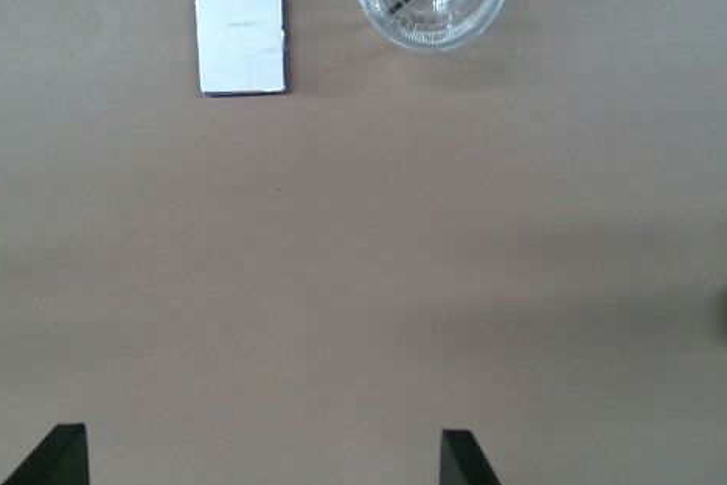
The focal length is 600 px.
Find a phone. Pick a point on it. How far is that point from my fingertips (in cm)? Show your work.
Where the fingertips would meet: pixel (270, 443), depth ~ 16.4 cm
Phone: pixel (240, 39), depth ~ 52.0 cm
Ahead = object depth - fingertip depth = 52.0 - 16.4 = 35.6 cm
Right of the fingertips ~ -5.0 cm
Down from the fingertips ~ -22.0 cm
Total distance = sqrt(ahead**2 + right**2 + down**2) = sqrt(35.6**2 + (-5.0)**2 + (-22.0)**2) = 42.1 cm
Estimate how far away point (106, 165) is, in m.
0.560
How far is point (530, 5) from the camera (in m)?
0.512
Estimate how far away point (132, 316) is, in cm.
59.0
